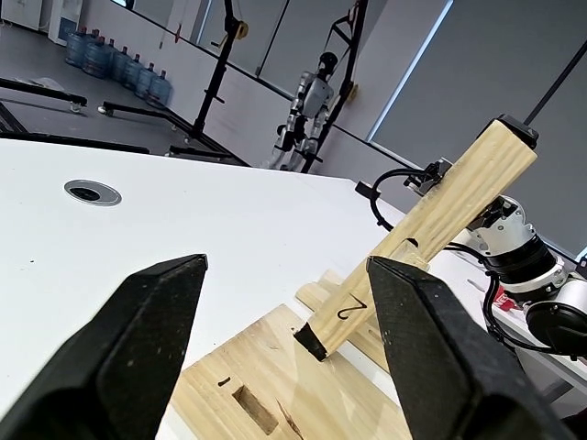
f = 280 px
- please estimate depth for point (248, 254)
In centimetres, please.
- about 39.6 centimetres
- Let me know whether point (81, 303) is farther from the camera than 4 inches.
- yes
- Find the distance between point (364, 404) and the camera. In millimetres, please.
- about 234 millimetres
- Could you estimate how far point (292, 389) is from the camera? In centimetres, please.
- about 21.2 centimetres
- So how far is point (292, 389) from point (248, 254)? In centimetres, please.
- about 21.6 centimetres
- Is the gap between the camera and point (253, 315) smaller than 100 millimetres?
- no
